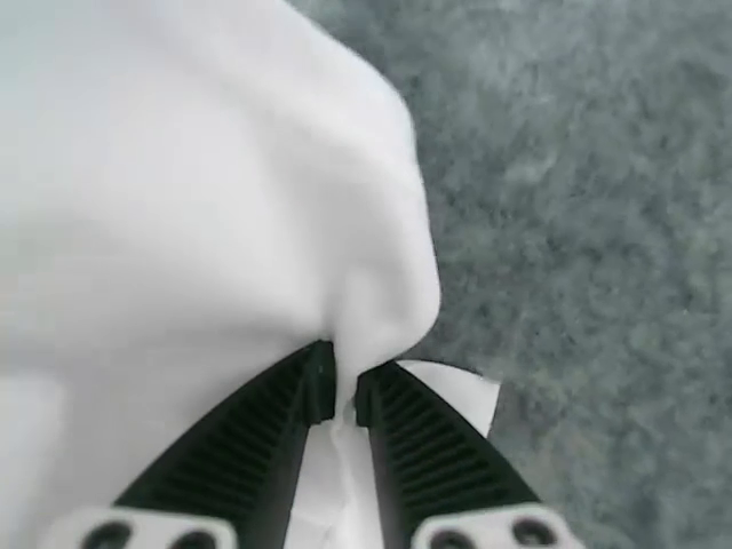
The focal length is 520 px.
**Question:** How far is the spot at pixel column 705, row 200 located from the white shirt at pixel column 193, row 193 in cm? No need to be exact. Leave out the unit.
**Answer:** 12

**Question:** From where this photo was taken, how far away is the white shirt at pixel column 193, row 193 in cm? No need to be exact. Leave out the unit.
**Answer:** 12

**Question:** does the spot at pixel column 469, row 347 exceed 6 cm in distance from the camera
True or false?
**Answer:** True

